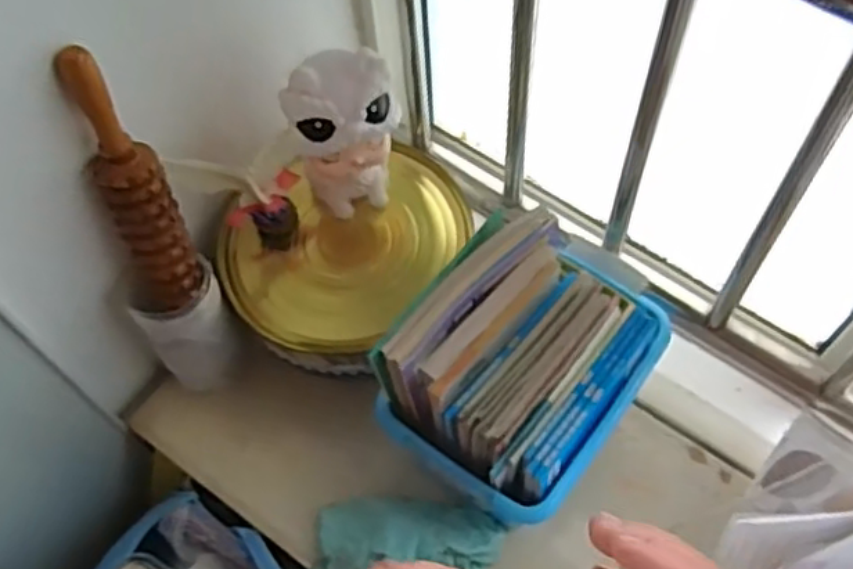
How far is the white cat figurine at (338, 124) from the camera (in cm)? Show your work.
Opposite edges: (338, 49), (338, 218)
Actual size ≈ 16.2 cm
Apparent size = 218 - 49 = 169 px
Focal length ≈ 840 px
Depth = focal length · actual size / apparent size = 840 · 16.2 / 169 = 80.5 cm
